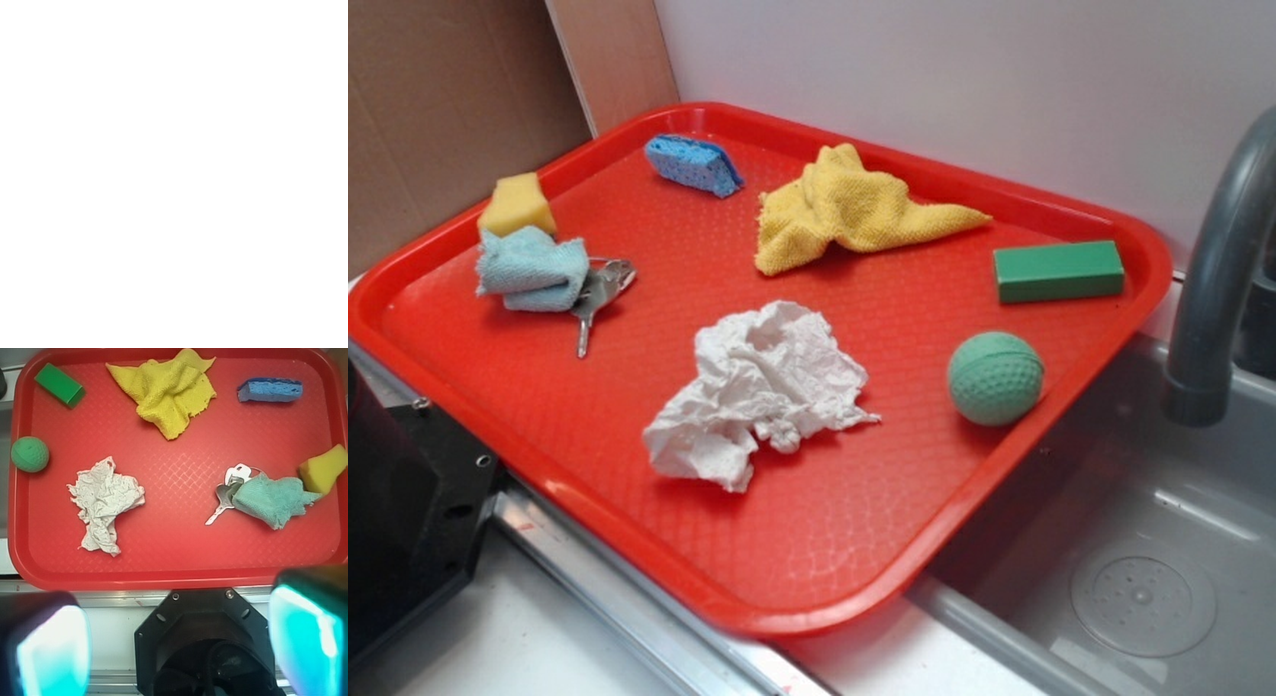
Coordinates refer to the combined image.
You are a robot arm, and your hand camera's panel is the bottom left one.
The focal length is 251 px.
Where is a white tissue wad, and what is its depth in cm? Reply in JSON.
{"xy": [103, 502], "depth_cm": 26.9}
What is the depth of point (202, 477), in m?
0.299
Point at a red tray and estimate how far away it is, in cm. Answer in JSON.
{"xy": [180, 564], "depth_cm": 29.3}
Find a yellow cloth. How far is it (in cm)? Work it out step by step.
Pixel: (167, 387)
Edges: (160, 362), (175, 437)
Size in the image = √((175 − 160)² + (437 − 362)²) = 76 px
Actual size ≈ 8.8 cm
Depth = focal length × actual size / size in the image = 251 × 8.8 / 76 = 29.1 cm
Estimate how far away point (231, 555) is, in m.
0.294
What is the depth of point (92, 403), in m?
0.308
